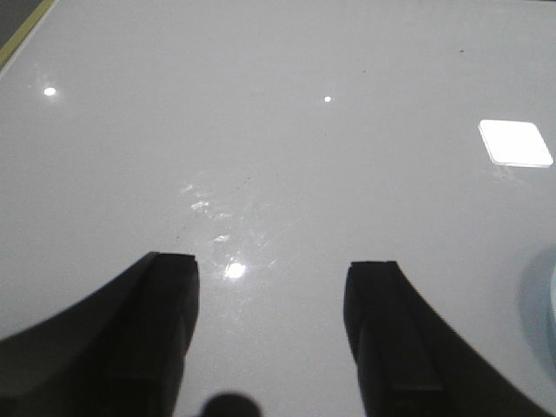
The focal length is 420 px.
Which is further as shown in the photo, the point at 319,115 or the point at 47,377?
the point at 319,115

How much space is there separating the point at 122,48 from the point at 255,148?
0.27 metres

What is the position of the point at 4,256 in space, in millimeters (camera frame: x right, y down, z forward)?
(-238, 59, 373)

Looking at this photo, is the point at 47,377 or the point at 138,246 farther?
the point at 138,246

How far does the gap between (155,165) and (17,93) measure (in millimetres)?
219

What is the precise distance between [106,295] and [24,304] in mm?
313

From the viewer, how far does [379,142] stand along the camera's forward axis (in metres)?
0.49

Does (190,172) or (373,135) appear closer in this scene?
(190,172)

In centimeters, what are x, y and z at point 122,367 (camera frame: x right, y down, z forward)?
(-2.9, 3.2, 7.8)

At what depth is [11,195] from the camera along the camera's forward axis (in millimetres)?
419

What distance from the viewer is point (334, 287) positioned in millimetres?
368

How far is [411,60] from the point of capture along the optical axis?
2.009 ft

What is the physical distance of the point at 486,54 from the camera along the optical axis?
63.2cm

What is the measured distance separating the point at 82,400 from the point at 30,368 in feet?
0.04

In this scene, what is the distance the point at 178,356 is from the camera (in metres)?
0.09

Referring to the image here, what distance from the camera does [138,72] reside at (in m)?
0.56

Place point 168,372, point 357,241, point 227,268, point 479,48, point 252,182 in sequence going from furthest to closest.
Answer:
1. point 479,48
2. point 252,182
3. point 357,241
4. point 227,268
5. point 168,372

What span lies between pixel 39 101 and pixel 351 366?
0.46 meters

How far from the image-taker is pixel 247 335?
13.25 inches

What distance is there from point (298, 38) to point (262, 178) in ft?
0.95

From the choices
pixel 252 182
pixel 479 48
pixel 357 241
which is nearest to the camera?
pixel 357 241

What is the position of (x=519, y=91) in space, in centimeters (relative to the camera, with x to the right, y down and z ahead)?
(32.2, -13.0, 57.4)

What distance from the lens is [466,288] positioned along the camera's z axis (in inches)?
14.69
